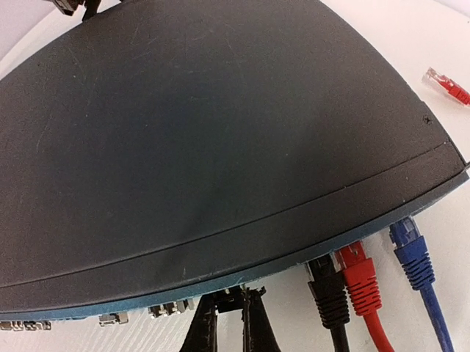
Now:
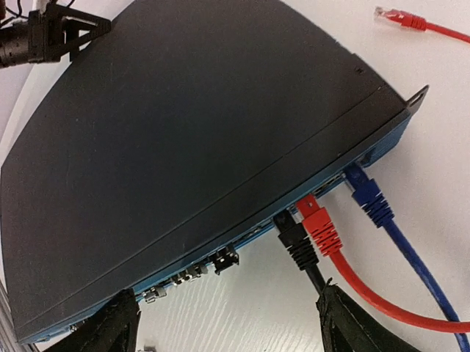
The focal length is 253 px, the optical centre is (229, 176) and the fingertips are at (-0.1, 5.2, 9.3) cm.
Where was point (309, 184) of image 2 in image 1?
[367, 228]
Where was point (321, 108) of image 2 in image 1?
[387, 146]
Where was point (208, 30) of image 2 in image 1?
[261, 27]
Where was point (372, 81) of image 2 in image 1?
[439, 133]
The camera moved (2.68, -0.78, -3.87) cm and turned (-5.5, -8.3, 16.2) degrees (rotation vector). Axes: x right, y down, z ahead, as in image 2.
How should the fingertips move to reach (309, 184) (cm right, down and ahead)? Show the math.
In image 1: (367, 228)
Lens distortion: too large to triangulate
Depth by eye ≈ 10.6 cm
Right of the camera ≈ 3.5 cm
Down from the camera ≈ 0.3 cm
From the fingertips = (right, down, depth) - fingertips = (3.5, 0.3, 10.6) - (-0.1, 5.2, 9.3) = (3.6, -4.9, 1.3) cm
Is that point where the fingertips would close? no
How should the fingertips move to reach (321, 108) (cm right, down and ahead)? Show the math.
In image 1: (387, 146)
Lens distortion: too large to triangulate
Depth by eye ≈ 11.1 cm
Right of the camera ≈ 4.3 cm
Down from the camera ≈ -3.2 cm
From the fingertips = (right, down, depth) - fingertips = (4.3, -3.2, 11.1) - (-0.1, 5.2, 9.3) = (4.4, -8.4, 1.8) cm
Is that point where the fingertips would close? no
